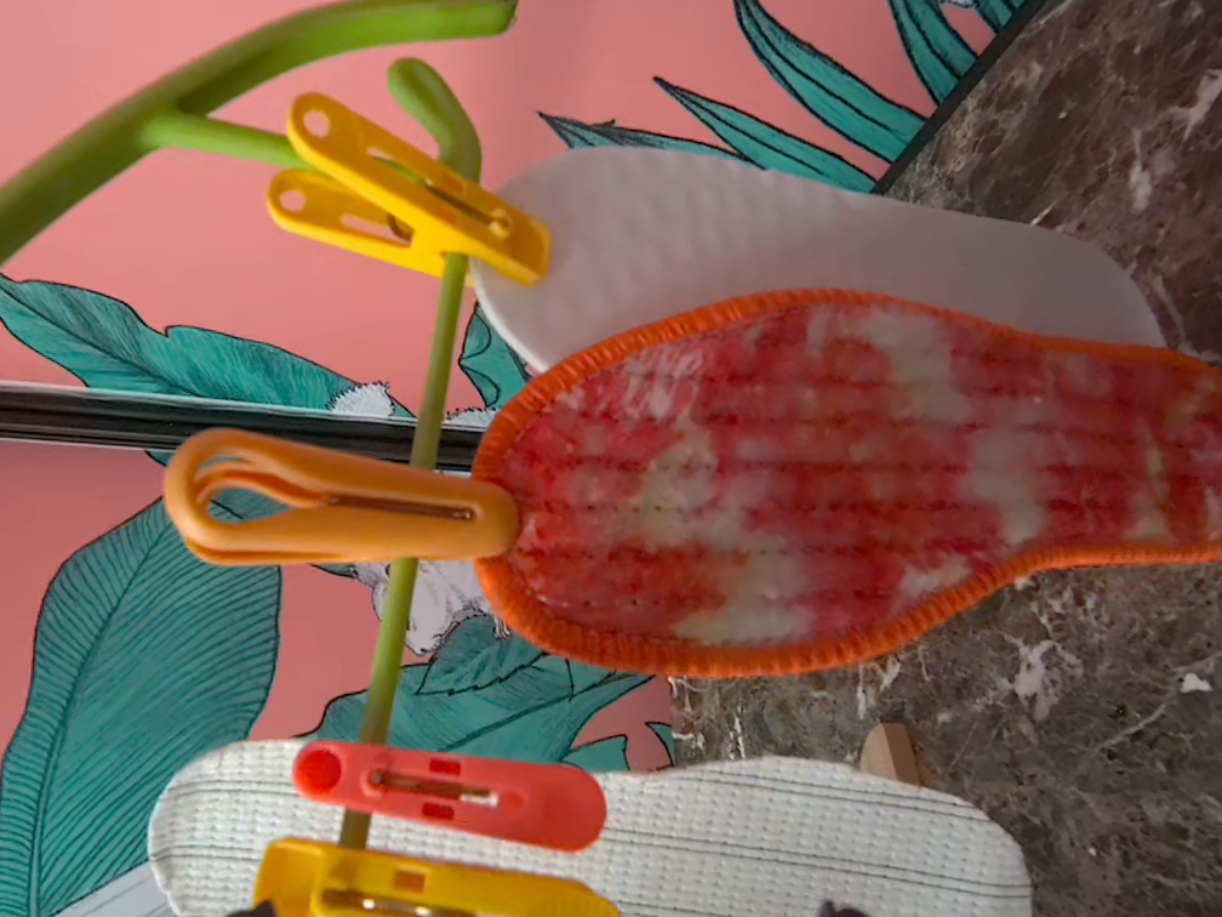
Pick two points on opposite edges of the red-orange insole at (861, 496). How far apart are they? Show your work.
True span ≈ 7.2 cm
Edges: (839, 291), (878, 654)
Apparent span = √((878 − 839)² + (654 − 291)²) = 365 px
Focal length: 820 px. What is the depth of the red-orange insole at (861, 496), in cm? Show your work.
Depth = focal length × true span / apparent span = 820 × 7.2 / 365 = 16.2 cm
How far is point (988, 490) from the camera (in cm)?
18.3
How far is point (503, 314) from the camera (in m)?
0.166
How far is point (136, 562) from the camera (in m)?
0.696
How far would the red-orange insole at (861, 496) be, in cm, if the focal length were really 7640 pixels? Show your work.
Depth = focal length × true span / apparent span = 7640 × 7.2 / 365 = 150.7 cm
